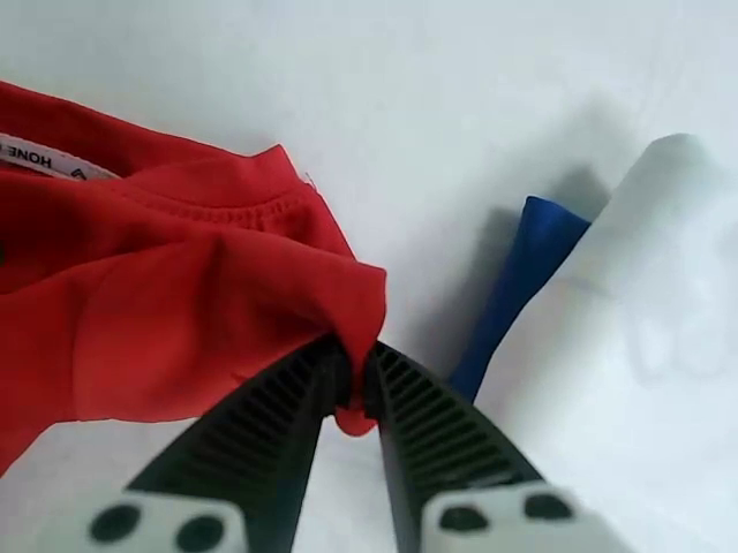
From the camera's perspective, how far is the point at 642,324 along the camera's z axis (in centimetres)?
14.1

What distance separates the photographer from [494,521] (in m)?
0.07

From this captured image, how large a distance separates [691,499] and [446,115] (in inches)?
5.61

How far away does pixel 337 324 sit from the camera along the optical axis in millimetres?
135

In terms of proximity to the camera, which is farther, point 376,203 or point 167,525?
point 376,203

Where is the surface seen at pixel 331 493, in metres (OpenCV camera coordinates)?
(-0.018, 0.078, 0.189)

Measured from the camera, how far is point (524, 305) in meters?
0.17

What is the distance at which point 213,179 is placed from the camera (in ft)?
0.53

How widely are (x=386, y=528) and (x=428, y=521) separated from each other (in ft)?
0.43

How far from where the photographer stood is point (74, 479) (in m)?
0.18

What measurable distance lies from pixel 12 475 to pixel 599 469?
0.611ft

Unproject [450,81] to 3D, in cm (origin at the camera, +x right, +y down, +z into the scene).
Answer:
(2.5, -7.0, 18.6)

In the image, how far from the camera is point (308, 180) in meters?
0.18

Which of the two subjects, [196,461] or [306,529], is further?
[306,529]

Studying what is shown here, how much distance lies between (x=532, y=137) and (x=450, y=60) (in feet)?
0.13

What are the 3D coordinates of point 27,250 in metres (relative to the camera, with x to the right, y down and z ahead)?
(-0.106, -0.008, 0.156)

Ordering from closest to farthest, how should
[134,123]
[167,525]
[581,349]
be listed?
1. [167,525]
2. [581,349]
3. [134,123]

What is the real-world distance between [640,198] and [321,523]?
0.503 feet

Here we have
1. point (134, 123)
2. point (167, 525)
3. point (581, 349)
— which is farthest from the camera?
point (134, 123)

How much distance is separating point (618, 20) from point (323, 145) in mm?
119

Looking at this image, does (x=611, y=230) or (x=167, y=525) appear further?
(x=611, y=230)

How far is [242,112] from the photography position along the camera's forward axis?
17.8cm

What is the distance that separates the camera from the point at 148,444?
0.590 ft
